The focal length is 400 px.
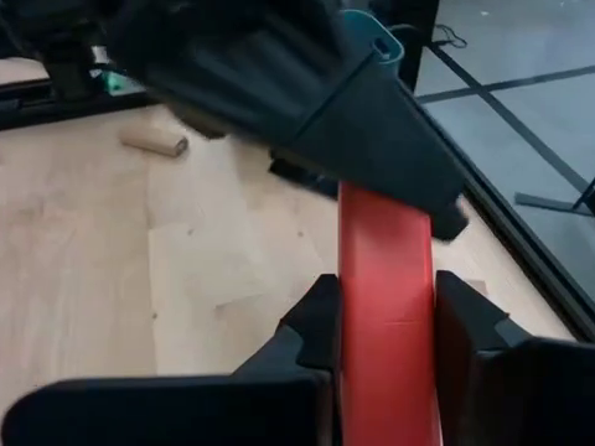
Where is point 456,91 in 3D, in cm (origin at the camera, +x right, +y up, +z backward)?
(84.5, 69.9, -206.3)

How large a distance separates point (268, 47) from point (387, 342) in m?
0.077

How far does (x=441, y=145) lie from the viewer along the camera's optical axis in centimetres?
9.0

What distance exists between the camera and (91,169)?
440mm

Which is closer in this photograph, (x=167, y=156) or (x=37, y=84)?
(x=167, y=156)

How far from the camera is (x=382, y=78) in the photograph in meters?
0.090

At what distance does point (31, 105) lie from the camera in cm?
49.0

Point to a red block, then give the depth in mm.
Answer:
(387,268), 97 mm

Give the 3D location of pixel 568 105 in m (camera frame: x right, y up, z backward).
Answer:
(1.385, 0.600, -1.940)

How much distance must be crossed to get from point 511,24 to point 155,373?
3097 millimetres

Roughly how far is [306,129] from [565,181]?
6.116 ft

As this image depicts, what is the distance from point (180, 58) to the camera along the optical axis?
0.092 meters

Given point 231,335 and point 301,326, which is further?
point 231,335

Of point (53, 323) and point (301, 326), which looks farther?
point (53, 323)

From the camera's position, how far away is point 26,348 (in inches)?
12.14

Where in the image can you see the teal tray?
[371,36]

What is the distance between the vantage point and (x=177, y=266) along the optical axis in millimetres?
351

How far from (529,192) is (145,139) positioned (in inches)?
61.26

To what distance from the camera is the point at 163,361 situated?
296 mm
